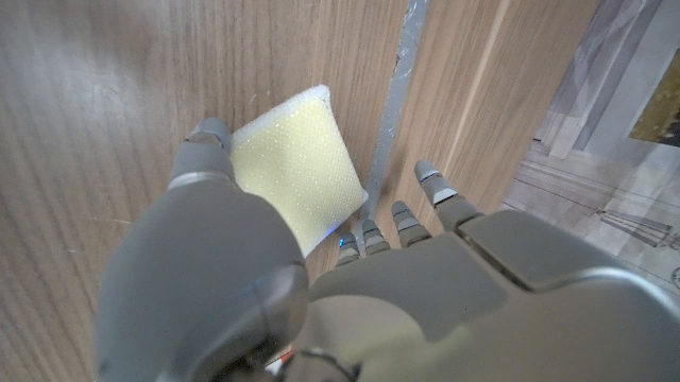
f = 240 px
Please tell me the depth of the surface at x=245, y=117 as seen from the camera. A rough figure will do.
About 15 centimetres
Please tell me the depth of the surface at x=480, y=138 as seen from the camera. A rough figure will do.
About 27 centimetres
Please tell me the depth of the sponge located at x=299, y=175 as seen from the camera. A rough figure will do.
About 16 centimetres
